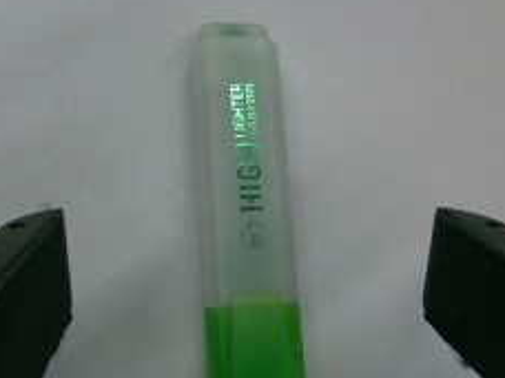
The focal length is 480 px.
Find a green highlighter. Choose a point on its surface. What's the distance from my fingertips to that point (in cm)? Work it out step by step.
Where the fingertips would meet: at (251, 233), depth ≈ 11.4 cm
Green highlighter: at (244, 158), depth ≈ 12.9 cm
Forward = object depth − fingertip depth = 12.9 − 11.4 = 1.5 cm
Right of the fingertips ≈ 0.0 cm
Down from the fingertips ≈ -1.9 cm
Distance = √(forward² + right² + down²) = √(1.5² + 0.0² + (-1.9)²) = 2.4 cm
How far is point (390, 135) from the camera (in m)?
0.150
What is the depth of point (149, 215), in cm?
13.6
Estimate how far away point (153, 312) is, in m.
0.129
